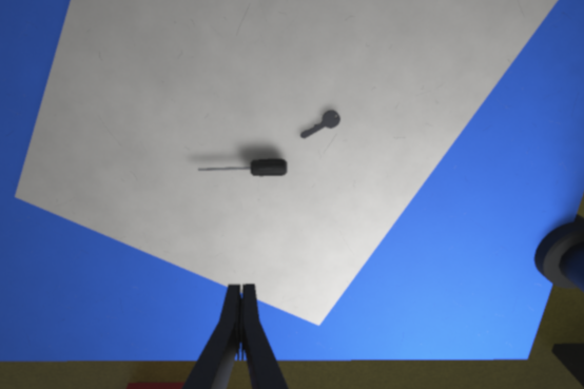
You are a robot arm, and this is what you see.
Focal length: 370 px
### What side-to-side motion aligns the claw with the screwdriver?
right: 0.9 cm

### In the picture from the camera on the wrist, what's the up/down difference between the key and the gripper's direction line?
up: 0.9 cm

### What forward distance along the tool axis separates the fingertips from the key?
approx. 28.0 cm

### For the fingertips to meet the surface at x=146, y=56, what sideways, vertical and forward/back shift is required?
left: 11.3 cm, up: 8.0 cm and forward: 29.0 cm

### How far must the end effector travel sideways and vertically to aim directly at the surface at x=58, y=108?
left: 21.9 cm and up: 2.4 cm

